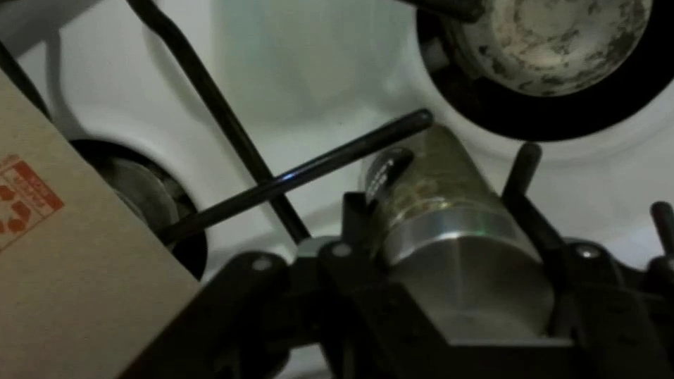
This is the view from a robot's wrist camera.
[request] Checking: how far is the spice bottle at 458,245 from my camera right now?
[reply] Approx. 12.6 cm
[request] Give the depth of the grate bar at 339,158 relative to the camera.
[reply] Approx. 17.1 cm
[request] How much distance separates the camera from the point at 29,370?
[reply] Approx. 13.6 cm
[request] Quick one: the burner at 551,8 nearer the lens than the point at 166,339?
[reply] No
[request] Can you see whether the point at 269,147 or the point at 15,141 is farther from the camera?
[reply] The point at 269,147
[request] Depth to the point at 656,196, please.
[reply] Approx. 21.0 cm
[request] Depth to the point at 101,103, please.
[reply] Approx. 23.3 cm
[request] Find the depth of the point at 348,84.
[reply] Approx. 21.4 cm
